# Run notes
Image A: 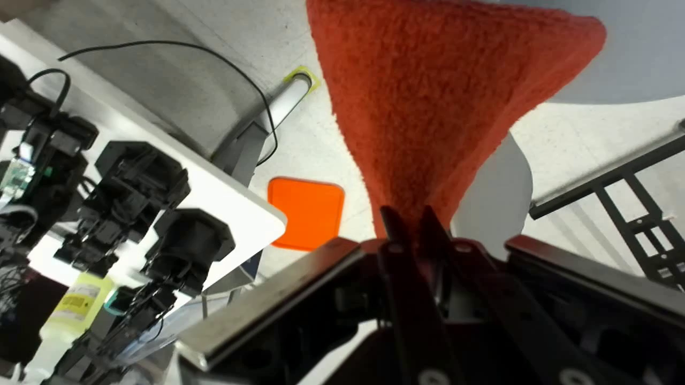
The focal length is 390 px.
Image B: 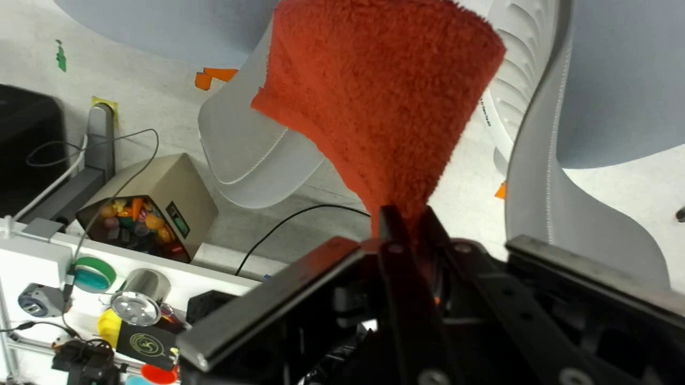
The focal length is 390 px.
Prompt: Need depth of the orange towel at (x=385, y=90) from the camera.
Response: Looks like 175 millimeters.

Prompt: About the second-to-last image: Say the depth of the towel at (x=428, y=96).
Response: It's 163 millimeters away.

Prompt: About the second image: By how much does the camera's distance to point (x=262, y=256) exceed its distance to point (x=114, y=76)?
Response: 403 millimeters.

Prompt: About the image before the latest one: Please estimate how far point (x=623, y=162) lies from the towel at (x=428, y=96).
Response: About 1550 millimeters apart.

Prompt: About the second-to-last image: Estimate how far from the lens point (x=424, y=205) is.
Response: The depth is 161 millimeters.

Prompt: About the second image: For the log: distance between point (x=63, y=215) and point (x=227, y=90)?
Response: 924 millimeters

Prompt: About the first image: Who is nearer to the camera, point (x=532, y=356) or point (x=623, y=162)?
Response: Point (x=532, y=356) is closer.

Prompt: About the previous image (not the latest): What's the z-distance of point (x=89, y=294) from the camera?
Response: I'd estimate 875 millimeters.

